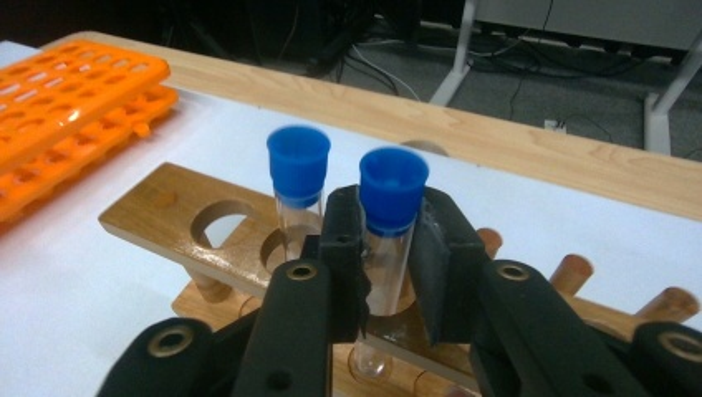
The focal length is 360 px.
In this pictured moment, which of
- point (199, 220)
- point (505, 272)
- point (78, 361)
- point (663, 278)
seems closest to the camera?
point (505, 272)

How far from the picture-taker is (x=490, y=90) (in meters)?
1.519

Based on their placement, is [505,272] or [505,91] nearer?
[505,272]

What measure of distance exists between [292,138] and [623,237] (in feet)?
0.748

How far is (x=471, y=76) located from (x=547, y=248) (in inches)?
60.91

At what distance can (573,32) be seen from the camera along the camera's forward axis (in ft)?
4.348

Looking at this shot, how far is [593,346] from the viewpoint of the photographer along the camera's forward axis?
5.0 cm

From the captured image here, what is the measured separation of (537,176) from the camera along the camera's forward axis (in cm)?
28.8

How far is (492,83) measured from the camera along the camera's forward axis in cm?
155.3

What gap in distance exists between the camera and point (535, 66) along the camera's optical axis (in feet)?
5.366

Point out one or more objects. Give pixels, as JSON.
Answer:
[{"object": "wooden rack", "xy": [214, 230]}]

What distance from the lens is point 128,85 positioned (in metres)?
0.278

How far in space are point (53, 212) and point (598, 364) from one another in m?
0.316

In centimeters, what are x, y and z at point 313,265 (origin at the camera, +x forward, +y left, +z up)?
(7.1, 0.7, -1.3)

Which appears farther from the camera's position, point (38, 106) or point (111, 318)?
point (38, 106)

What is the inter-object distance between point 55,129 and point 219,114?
122 millimetres

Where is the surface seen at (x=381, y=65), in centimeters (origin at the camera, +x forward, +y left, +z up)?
(172.2, -15.0, 63.7)

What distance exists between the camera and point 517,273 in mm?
69
